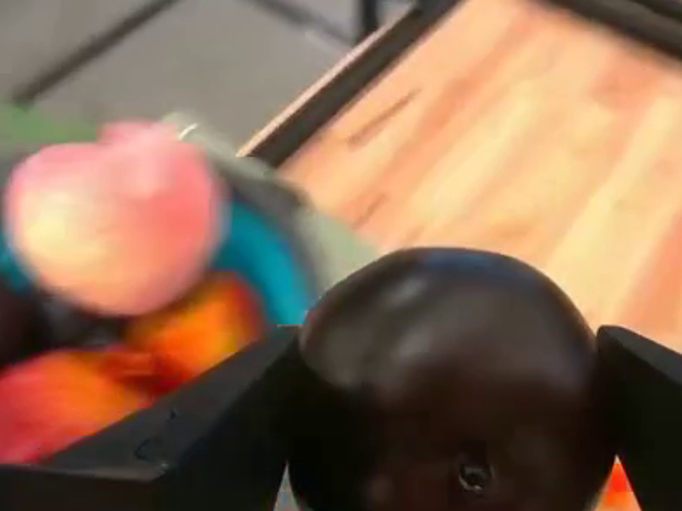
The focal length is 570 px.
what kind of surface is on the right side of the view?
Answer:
Light wood-grain surface with a dark edge
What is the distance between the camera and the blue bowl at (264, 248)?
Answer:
9.9 inches
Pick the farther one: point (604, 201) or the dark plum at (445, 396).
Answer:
point (604, 201)
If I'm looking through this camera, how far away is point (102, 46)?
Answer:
79.9 inches
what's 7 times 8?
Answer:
7 times 8 is 56.
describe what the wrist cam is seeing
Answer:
A gripper holds a dark, round, shiny plum-like fruit up close, with a blurry blue bowl of pink, red and orange fruit to the left and a wooden surface behind.
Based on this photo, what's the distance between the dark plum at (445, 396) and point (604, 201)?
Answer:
18.2 inches
